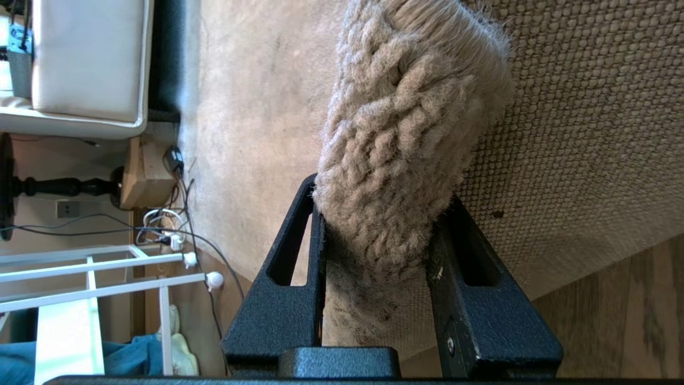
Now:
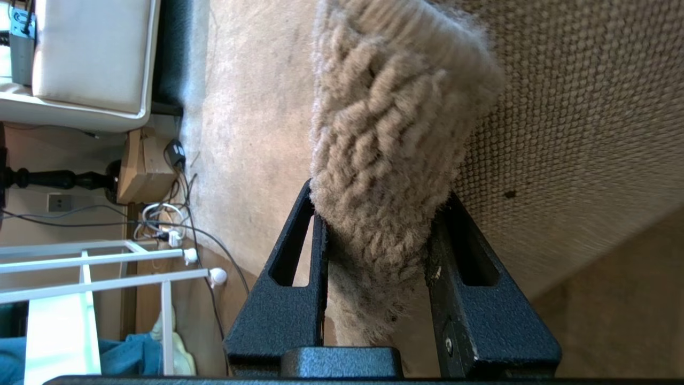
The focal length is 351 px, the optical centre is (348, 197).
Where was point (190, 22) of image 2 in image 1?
[183, 30]
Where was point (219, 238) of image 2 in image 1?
[215, 242]
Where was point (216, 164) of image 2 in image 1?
[210, 170]
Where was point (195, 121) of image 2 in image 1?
[191, 127]
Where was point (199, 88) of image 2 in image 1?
[194, 95]
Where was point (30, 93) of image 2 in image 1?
[31, 106]
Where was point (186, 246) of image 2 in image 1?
[186, 250]
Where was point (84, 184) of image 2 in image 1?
[89, 190]
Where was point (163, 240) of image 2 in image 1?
[165, 244]
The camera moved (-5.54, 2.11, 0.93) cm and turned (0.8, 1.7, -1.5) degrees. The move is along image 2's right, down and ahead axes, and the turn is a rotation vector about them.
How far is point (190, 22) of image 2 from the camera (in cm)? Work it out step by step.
Same point in image 1: (183, 30)
Lens distortion: small
Corrected for the turn = (183, 30) rotated by (-0.8, -1.7, 1.5) degrees = (176, 29)
Disparity in x = 176 - 190 = -14 px
Pixels from centre = 176 - 348 = -172 px
Depth = (focal length * move right - pixels from centre * move ahead) / disparity = (351 * (-5.54) - (-172) * 0.93) / (-14) = (-1944.54 - (-159.96)) / (-14) = -1784.58 / (-14) = 127.5 cm
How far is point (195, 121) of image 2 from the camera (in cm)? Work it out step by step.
Same point in image 1: (191, 127)
Lens distortion: small
Corrected for the turn = (191, 127) rotated by (-0.8, -1.7, 1.5) degrees = (181, 127)
Disparity in x = 181 - 195 = -14 px
Pixels from centre = 181 - 348 = -167 px
Depth = (focal length * move right - pixels from centre * move ahead) / disparity = (351 * (-5.54) - (-167) * 0.93) / (-14) = (-1944.54 - (-155.31)) / (-14) = -1789.23 / (-14) = 127.8 cm
